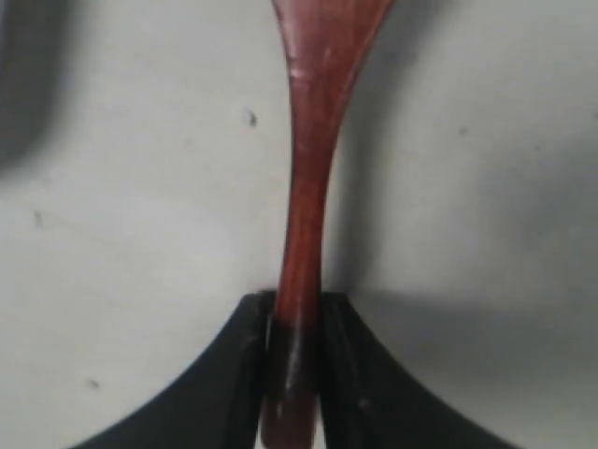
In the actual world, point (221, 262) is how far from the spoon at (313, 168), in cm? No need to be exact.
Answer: 4 cm
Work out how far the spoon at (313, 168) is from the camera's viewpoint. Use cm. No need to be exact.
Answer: 9 cm
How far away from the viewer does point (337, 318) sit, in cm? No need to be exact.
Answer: 10 cm
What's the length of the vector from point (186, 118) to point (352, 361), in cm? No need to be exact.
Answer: 6 cm
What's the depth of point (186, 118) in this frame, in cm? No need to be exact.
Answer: 10 cm
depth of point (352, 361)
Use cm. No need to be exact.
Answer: 8 cm
